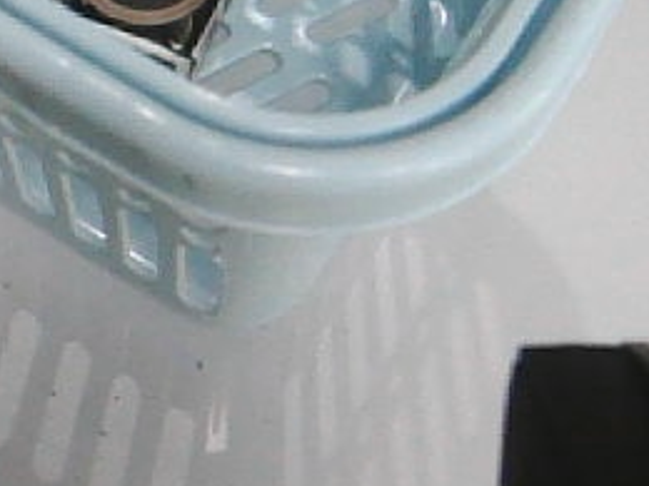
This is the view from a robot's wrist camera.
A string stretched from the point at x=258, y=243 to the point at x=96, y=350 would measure 0.115 meters.
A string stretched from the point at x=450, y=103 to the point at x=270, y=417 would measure 0.189 meters.
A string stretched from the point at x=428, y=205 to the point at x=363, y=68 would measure 0.214 meters.
